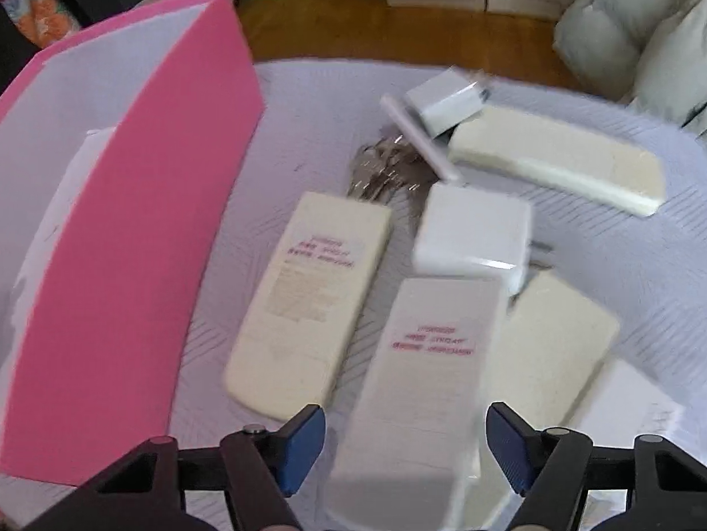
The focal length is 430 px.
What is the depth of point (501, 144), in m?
0.241
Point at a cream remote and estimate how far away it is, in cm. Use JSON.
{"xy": [306, 310], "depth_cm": 20.7}
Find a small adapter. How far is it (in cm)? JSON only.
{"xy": [446, 99], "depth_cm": 23.4}
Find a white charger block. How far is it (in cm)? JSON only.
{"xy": [471, 236], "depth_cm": 20.4}
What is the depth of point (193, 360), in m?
0.215
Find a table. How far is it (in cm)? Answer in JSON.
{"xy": [667, 264], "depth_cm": 22.7}
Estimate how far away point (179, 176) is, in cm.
19.6
